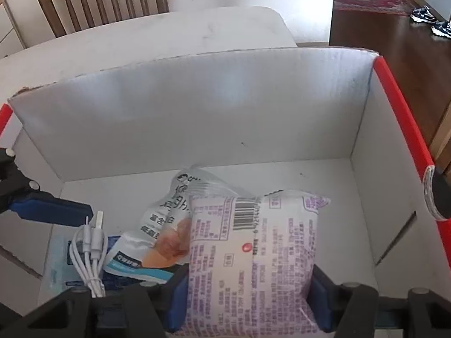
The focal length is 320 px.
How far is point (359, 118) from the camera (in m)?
0.229
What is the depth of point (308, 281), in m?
0.120
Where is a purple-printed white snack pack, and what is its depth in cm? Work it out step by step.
Location: (252, 248)
Endpoints: (190, 260), (312, 268)
Size in the image = √((312 − 190)² + (268 − 260)²) = 122 px
True size ≈ 5.0 cm
Distance from the camera = focal length × true size / size in the image = 320 × 5.0 / 122 = 13.1 cm
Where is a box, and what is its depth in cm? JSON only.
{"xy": [323, 121], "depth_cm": 23.3}
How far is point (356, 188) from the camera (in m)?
0.252
